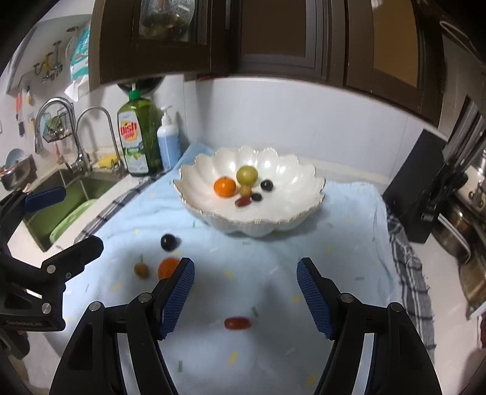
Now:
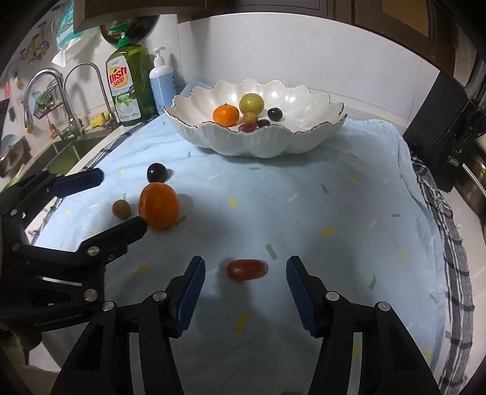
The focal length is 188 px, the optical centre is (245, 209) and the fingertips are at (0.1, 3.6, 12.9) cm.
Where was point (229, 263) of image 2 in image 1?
[225, 319]
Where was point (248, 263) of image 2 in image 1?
[238, 319]
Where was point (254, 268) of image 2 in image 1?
[242, 322]
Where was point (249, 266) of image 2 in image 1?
[238, 321]
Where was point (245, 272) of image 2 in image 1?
[236, 325]
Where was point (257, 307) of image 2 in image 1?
[245, 348]
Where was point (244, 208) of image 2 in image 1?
[237, 278]
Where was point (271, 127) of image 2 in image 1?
[260, 219]
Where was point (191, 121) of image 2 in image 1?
[195, 191]
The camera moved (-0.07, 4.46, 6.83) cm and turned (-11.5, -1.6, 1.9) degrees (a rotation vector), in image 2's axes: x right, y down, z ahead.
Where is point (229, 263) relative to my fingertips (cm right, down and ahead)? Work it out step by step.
Same point in image 1: (225, 319)
Lens distortion: too large to triangulate
Depth ≈ 14.3 cm
Right of the camera ≈ -1.2 cm
Down from the camera ≈ 4.3 cm
Offset = (right, down, depth) - fingertips = (-1.2, 4.3, 14.3) - (0.1, 3.6, 12.9) = (-1.3, 0.7, 1.4) cm
If I closed now, would that point be between the fingertips? maybe
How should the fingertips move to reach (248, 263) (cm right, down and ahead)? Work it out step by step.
Same point in image 1: (238, 319)
Lens distortion: too large to triangulate
Depth ≈ 13.9 cm
Right of the camera = (x - centre x) * depth / focal length = (248 - 245) * 13.9 / 188 = 0.2 cm
Down from the camera = (y - centre y) * depth / focal length = (263 - 209) * 13.9 / 188 = 4.0 cm
Offset = (right, down, depth) - fingertips = (0.2, 4.0, 13.9) - (0.1, 3.6, 12.9) = (0.1, 0.4, 1.0) cm
If I closed now, would that point be between the fingertips? maybe
